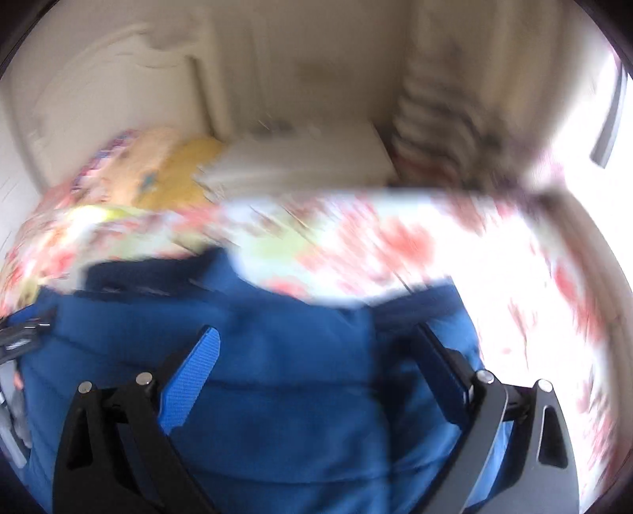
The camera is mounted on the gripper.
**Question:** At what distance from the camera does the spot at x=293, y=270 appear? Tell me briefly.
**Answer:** Roughly 212 millimeters from the viewpoint.

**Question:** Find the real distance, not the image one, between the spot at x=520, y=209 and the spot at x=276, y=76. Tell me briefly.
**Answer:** Around 865 millimeters.

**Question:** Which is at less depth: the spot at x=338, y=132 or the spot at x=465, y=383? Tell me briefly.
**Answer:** It's the spot at x=465, y=383.

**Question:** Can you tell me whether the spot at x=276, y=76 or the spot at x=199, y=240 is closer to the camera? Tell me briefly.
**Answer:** The spot at x=199, y=240, I think.

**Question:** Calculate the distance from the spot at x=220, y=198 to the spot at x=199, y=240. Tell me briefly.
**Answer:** Roughly 480 millimeters.

